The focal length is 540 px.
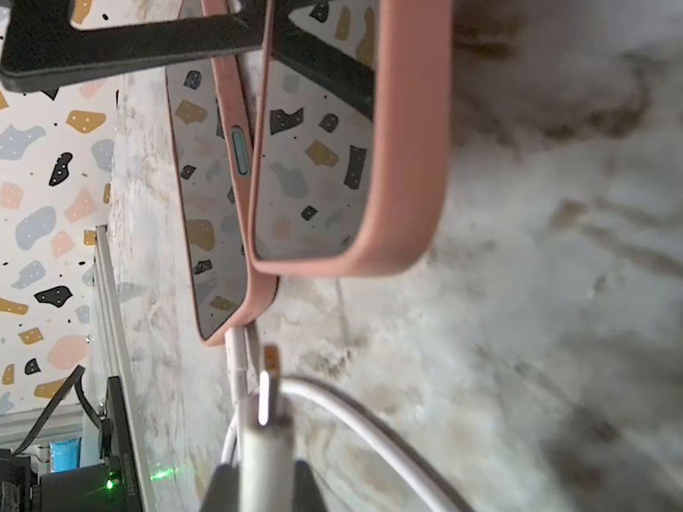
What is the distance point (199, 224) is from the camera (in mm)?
230

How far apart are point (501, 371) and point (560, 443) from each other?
1.4cm

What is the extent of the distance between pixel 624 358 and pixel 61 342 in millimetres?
744

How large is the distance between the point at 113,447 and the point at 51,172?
0.973 feet

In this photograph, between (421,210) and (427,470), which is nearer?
(421,210)

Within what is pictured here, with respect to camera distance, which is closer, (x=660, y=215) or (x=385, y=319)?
(x=660, y=215)

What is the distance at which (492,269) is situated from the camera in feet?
0.354

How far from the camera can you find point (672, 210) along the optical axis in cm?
8.0

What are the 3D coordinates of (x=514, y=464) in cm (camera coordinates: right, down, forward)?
(3.0, 3.4, 10.7)

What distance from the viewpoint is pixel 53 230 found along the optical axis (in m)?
0.606

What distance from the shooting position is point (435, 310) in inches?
4.81

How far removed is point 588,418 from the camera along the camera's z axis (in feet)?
0.309

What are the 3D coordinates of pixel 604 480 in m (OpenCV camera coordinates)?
(0.038, 0.031, 0.093)

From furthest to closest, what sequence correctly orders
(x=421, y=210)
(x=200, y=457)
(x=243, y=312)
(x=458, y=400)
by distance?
(x=200, y=457)
(x=243, y=312)
(x=458, y=400)
(x=421, y=210)

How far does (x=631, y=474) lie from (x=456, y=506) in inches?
1.59

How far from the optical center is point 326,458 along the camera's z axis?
165 mm

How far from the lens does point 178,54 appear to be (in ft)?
0.424
